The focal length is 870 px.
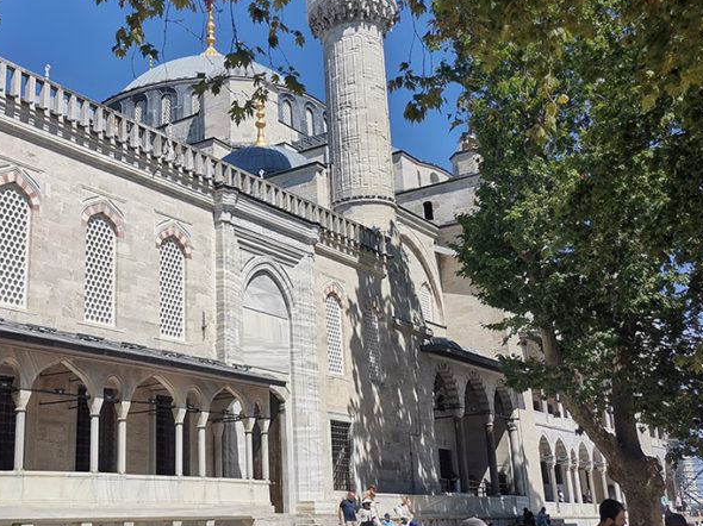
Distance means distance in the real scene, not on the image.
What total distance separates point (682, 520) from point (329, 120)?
2636cm

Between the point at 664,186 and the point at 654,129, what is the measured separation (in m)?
0.89

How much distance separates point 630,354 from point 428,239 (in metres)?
14.5

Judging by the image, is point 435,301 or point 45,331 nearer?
point 45,331

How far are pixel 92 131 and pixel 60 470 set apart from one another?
7.56 m

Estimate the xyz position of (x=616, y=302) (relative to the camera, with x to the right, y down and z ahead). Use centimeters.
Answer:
(617, 92, 2138)

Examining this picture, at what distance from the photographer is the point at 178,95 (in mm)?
47975

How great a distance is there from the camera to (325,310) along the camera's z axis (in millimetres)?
26404

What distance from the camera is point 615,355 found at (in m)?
22.4

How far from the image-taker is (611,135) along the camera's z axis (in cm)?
1196

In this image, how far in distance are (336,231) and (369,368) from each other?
14.6 ft

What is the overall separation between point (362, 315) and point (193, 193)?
8289 mm

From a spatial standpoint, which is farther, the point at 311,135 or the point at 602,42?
the point at 311,135

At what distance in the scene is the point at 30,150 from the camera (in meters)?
18.0

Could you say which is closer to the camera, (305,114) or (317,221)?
(317,221)

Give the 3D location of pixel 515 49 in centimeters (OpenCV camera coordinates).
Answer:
(346, -458, 1896)

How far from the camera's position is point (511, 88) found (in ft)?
66.7

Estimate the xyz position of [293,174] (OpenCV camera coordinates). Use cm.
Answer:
(-233, -355, 3461)

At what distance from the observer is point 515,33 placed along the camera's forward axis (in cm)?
787

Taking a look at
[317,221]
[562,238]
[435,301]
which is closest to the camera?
[562,238]

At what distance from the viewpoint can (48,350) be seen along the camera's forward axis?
1554 centimetres

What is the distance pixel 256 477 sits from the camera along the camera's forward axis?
23159mm

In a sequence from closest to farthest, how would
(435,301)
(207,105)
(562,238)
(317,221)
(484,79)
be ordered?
(562,238)
(484,79)
(317,221)
(435,301)
(207,105)
